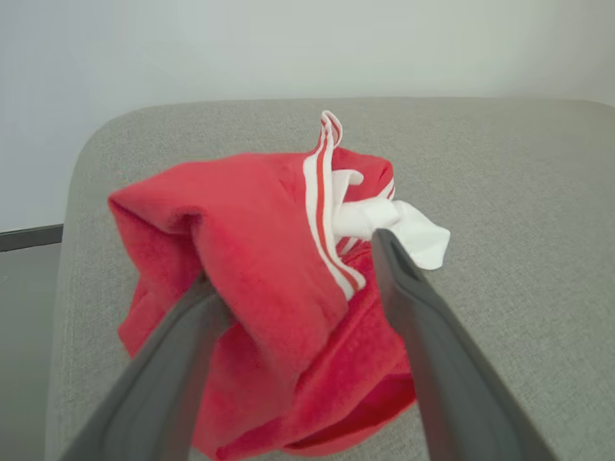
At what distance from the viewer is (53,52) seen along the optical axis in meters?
0.34

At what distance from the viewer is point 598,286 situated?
0.26 meters

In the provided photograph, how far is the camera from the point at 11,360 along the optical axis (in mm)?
418

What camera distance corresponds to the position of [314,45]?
0.43m

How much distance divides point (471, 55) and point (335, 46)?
9.31 inches

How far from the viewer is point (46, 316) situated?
44.9 cm

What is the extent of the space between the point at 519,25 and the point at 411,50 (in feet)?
0.57

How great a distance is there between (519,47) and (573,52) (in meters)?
0.13

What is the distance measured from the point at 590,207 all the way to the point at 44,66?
625 millimetres

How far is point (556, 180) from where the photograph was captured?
1.140ft

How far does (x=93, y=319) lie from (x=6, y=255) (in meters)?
0.48

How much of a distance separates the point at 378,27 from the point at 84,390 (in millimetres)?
504

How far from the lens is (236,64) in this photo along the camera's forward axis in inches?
16.56

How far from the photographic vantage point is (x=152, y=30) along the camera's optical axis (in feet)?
1.18

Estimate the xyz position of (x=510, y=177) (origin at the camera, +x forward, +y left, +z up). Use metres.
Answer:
(0.333, -0.209, 0.054)

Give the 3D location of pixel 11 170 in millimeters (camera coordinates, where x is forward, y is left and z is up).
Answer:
(446, 449, 91)

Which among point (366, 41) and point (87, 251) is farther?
point (366, 41)

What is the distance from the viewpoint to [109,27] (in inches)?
13.44

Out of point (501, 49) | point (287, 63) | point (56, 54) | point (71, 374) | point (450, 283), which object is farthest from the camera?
point (501, 49)

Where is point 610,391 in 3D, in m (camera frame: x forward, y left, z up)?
(0.208, -0.198, -0.105)

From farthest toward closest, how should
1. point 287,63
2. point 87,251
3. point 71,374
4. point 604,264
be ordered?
point 287,63 > point 604,264 > point 87,251 > point 71,374

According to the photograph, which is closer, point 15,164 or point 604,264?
point 604,264
